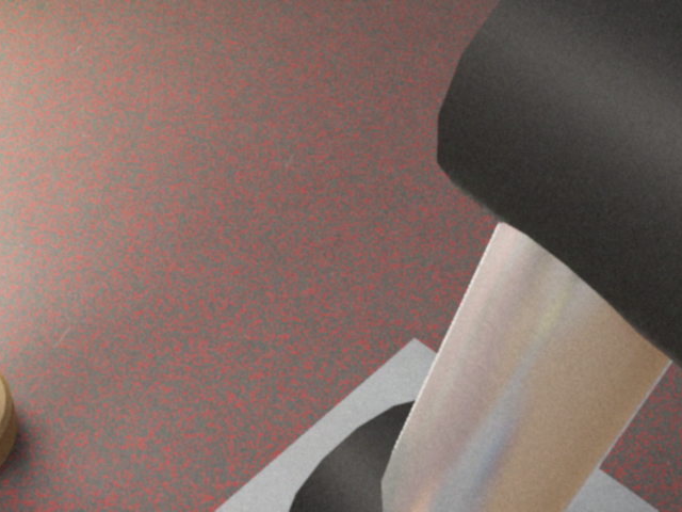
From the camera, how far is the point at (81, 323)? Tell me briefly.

From the lens, the point at (81, 323) is about 724mm away.

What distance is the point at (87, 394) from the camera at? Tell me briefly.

From the viewpoint of this photo, the point at (87, 394) is 673mm away.

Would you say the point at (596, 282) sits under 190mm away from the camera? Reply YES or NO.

NO

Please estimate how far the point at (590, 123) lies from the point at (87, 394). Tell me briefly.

The real-world distance between the point at (590, 123) and the point at (87, 394) is approximately 529mm.

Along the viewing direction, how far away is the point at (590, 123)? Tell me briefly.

In this image, the depth of the point at (590, 123) is roughly 245mm.

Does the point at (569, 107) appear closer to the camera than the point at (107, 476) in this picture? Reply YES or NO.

YES

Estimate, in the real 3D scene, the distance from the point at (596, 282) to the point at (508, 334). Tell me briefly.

The straight-line distance between the point at (596, 282) and the point at (508, 334) is 44mm.

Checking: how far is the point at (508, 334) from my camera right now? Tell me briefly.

In camera coordinates, the point at (508, 334) has a depth of 298mm.

